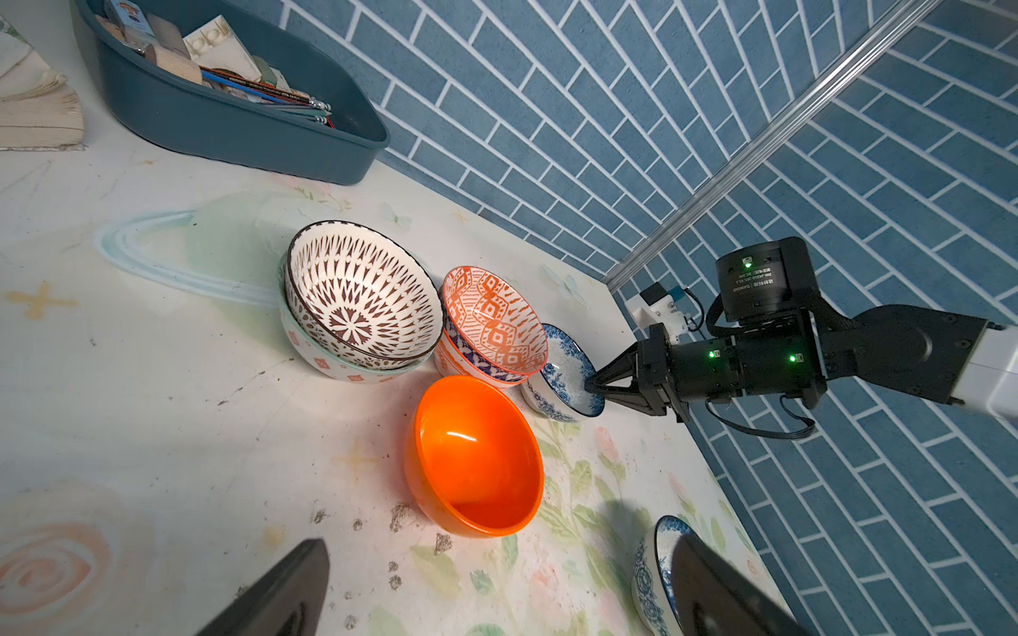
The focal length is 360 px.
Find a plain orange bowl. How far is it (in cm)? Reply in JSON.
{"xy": [472, 453], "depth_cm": 29.6}
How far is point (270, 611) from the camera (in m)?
0.069
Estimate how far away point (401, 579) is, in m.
0.227
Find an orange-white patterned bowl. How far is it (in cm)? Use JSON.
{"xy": [493, 323], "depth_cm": 37.9}
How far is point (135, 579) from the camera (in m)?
0.159
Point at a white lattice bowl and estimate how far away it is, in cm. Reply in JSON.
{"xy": [362, 294], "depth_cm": 29.7}
